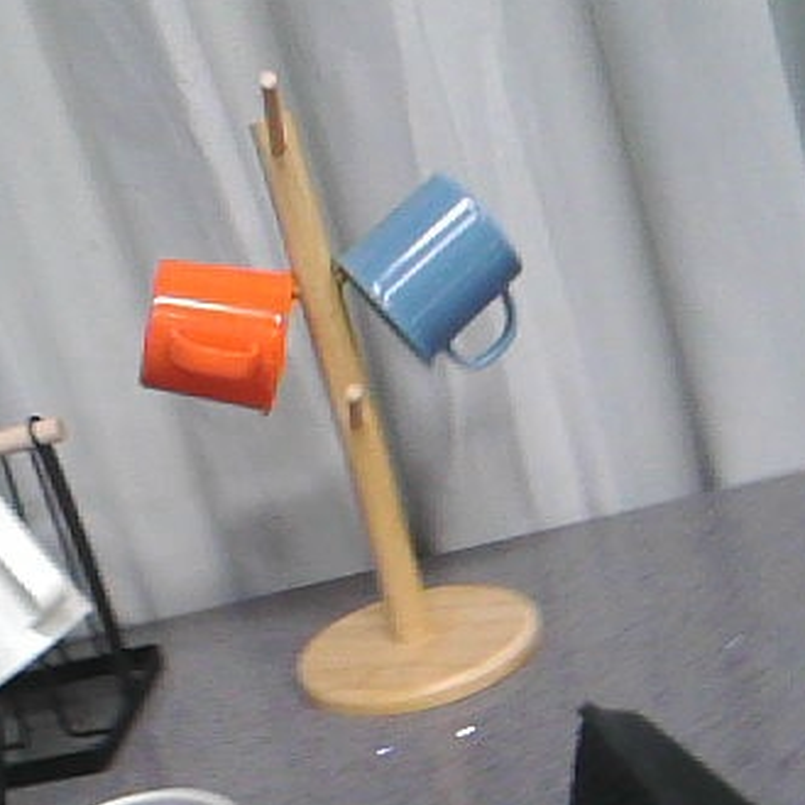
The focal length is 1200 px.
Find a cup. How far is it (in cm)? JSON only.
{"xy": [434, 263], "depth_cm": 58.3}
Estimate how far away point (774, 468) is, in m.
0.76
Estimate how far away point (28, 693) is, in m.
0.75
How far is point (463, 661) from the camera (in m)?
0.62
